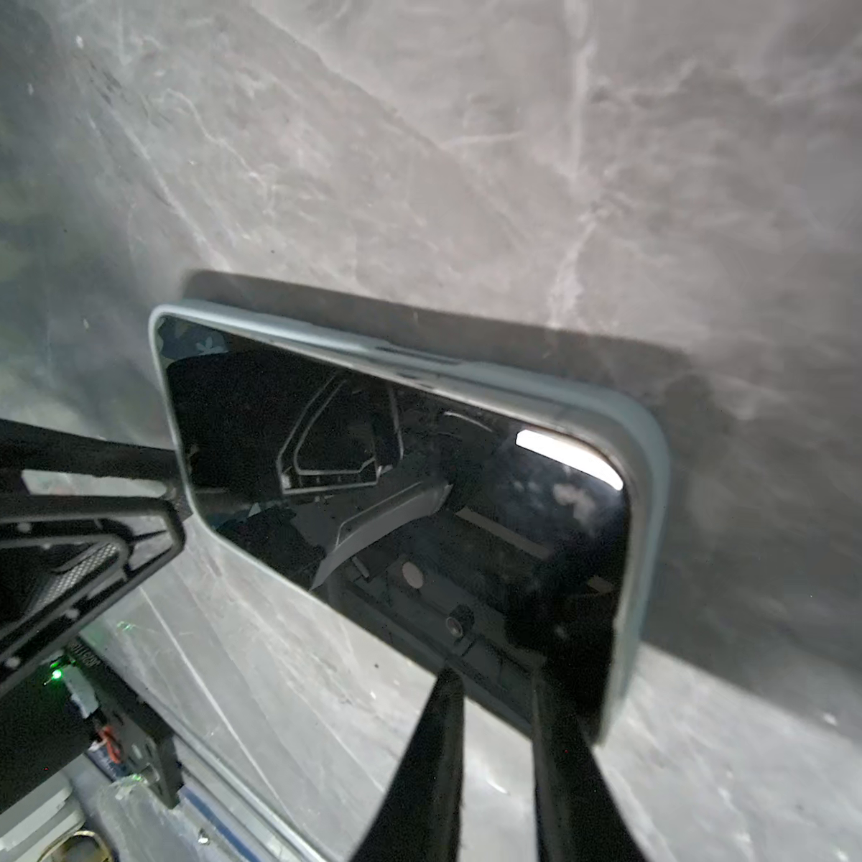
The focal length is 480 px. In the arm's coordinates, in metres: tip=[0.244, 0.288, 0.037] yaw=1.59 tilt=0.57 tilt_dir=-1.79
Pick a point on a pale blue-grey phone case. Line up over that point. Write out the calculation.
Pale blue-grey phone case: at (642, 537)
Going straight down, the gripper lands at: (516, 649)
Offset right in the image: about 0.023 m
Offset up in the image: about 0.031 m
Image right, in the arm's axes = (cos(yaw), sin(yaw)) = (cos(1.59), sin(1.59)) = (-0.019, 1.000)
Image up, in the arm's axes = (-sin(yaw), cos(yaw)) = (-1.000, -0.019)
Move = offset right * image right + offset up * image up = 0.023 * (-0.019, 1.000) + 0.031 * (-1.000, -0.019) = (-0.031, 0.022) m
Target = tip + move = (0.244, 0.288) + (-0.031, 0.022) = (0.213, 0.310) m
Length of the move = sqrt((-0.031)^2 + 0.022^2) = 0.038 m
Lined up already (within 0.02 m)? 0.038 >= 0.02, so no
